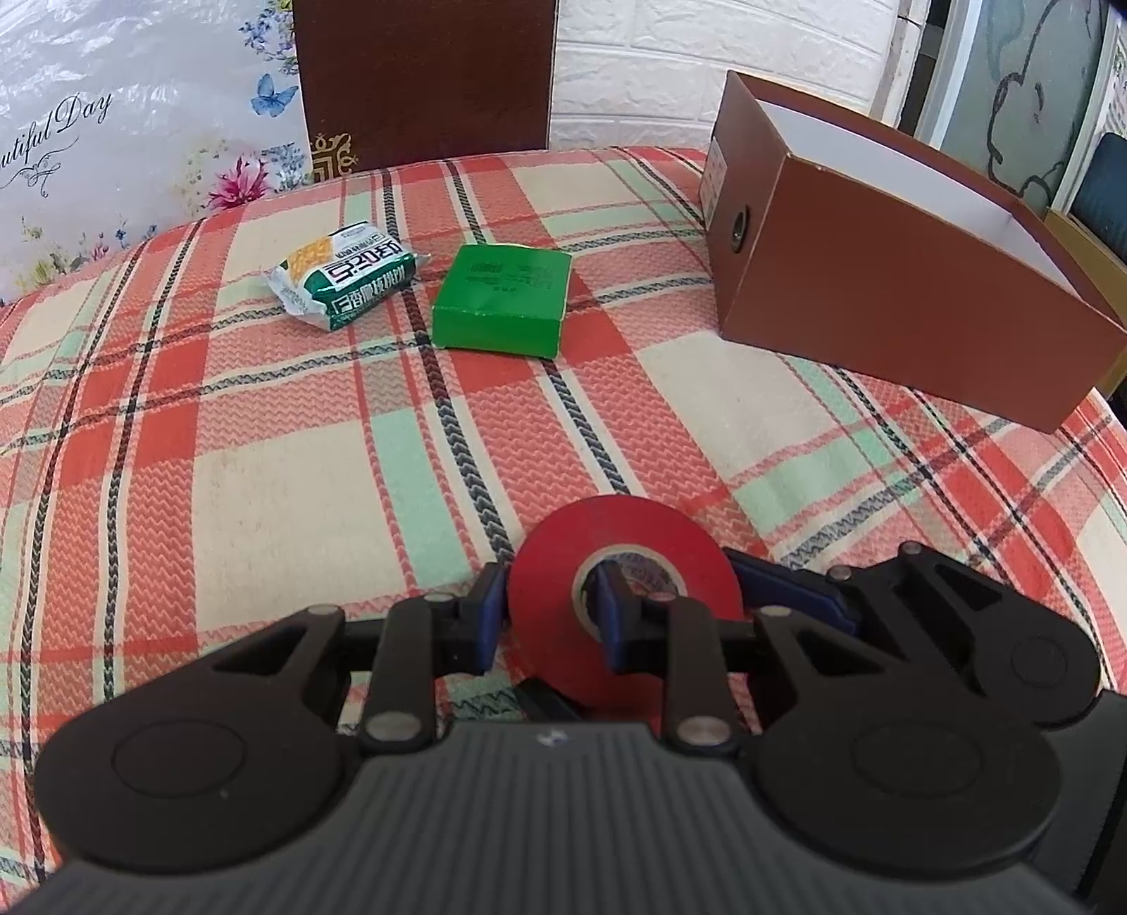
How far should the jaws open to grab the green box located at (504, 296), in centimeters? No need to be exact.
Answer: 6 cm
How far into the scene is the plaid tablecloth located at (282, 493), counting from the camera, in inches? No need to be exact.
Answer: 7 in
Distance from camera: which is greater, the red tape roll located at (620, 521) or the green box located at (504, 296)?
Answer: The green box
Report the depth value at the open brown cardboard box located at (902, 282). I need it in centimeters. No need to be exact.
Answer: 19 cm
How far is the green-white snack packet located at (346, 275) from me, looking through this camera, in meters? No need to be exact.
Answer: 0.22 m
